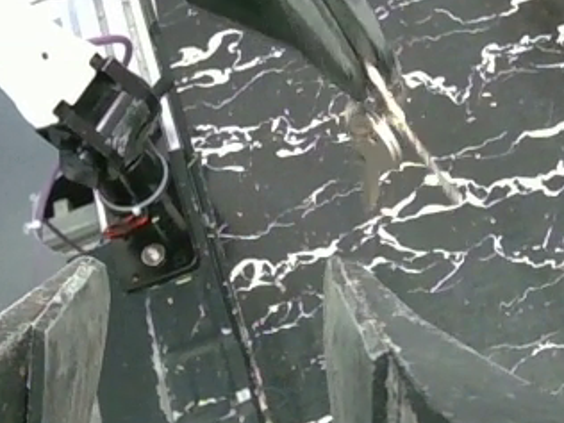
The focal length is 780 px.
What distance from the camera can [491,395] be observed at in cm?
8.0

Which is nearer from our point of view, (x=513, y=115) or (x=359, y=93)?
(x=359, y=93)

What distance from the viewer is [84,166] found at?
58.4cm

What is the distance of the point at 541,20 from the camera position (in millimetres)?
688

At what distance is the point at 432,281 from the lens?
590mm

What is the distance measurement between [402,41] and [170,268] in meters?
0.296

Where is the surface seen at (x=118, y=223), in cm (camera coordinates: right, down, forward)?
(-14.2, 1.0, 66.5)

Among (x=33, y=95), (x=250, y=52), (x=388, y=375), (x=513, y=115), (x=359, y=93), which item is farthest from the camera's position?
(x=250, y=52)

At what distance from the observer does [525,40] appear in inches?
26.84

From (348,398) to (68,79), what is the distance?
0.485 meters

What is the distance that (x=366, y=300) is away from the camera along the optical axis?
0.114 m

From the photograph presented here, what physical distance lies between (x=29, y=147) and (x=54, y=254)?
13.5cm

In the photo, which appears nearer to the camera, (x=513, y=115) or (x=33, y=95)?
(x=33, y=95)

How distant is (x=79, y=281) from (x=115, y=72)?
0.463 metres

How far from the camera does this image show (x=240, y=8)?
0.706 ft

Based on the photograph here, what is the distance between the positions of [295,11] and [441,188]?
1.533 feet

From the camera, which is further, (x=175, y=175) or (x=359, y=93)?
(x=175, y=175)

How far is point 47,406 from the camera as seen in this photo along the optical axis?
0.103 metres

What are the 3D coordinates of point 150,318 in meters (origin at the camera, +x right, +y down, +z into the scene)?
(-0.107, 0.086, 0.627)

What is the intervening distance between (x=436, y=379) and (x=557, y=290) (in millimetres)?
513

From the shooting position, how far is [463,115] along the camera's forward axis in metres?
0.657

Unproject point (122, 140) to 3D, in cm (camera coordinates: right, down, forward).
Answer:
(-12.1, -5.4, 57.8)

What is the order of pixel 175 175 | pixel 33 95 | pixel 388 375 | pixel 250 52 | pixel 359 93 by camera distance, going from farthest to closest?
1. pixel 250 52
2. pixel 175 175
3. pixel 33 95
4. pixel 359 93
5. pixel 388 375
